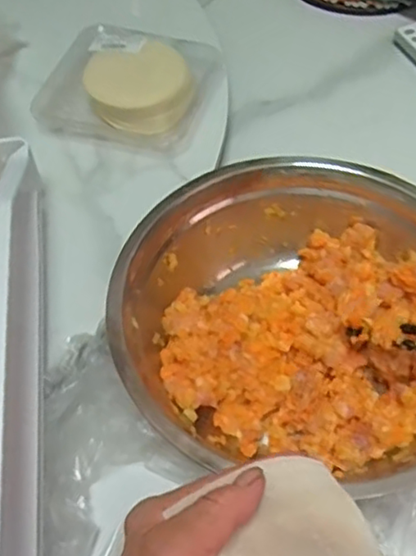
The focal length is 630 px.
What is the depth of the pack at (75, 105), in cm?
52.8
